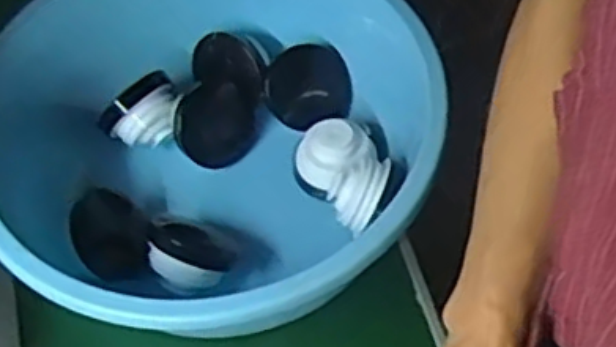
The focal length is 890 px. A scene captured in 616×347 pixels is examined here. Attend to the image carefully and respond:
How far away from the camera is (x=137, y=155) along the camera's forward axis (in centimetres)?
79.3

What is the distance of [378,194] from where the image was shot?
0.704 metres

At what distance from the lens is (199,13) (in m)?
0.800

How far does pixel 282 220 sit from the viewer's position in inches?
30.02

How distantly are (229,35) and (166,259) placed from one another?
22.6cm

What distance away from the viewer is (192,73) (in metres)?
0.823

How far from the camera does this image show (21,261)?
2.045 ft

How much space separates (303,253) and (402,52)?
18.3 cm

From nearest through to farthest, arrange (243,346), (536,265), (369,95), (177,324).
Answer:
(536,265) → (177,324) → (243,346) → (369,95)

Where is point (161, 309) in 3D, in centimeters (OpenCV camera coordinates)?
(-9.7, 9.1, 59.3)

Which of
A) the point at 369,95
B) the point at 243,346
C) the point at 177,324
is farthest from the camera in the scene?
the point at 369,95

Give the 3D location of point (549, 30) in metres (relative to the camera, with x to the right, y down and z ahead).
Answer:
(0.125, -0.074, 0.460)

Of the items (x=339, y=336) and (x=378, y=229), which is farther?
(x=339, y=336)

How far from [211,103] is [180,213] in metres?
0.103

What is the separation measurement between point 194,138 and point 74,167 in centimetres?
10.2

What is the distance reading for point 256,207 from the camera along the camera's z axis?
0.772m

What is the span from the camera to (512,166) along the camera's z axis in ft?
1.576

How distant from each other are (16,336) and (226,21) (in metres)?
0.323

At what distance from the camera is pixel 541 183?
1.547 feet

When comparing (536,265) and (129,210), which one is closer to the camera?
(536,265)

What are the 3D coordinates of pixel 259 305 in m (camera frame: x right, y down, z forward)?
(-0.032, 0.088, 0.592)

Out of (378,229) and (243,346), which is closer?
(378,229)

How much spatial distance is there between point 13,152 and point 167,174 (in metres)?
0.133
